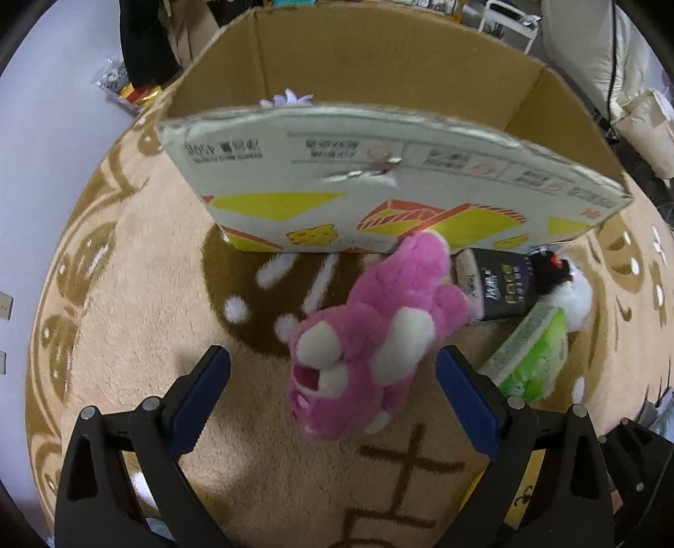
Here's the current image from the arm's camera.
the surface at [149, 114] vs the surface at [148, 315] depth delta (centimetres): 9.8
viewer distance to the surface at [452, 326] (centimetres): 13.1
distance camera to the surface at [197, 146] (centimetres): 6.7
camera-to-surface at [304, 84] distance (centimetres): 16.9
